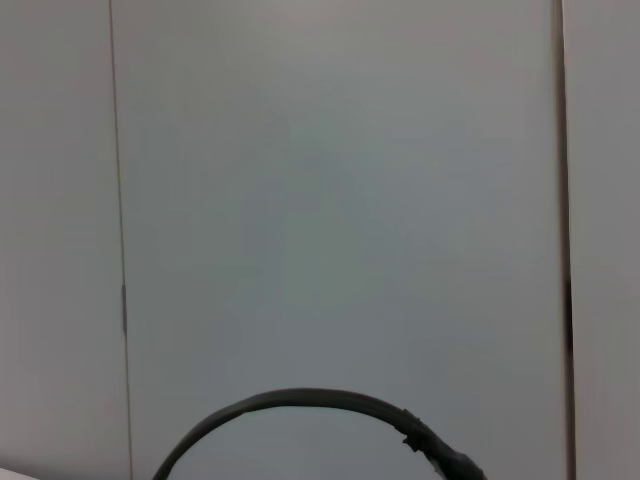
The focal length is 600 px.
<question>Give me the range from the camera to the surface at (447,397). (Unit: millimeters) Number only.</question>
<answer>410</answer>
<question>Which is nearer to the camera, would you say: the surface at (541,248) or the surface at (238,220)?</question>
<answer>surface at (541,248)</answer>
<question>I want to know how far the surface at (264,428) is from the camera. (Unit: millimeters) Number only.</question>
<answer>490</answer>
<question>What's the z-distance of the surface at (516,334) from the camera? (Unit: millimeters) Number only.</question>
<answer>385</answer>
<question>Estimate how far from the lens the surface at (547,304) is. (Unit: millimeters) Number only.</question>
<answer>374</answer>
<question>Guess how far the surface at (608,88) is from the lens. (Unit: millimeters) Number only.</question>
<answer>352</answer>
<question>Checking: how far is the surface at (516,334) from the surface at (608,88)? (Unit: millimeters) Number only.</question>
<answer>156</answer>
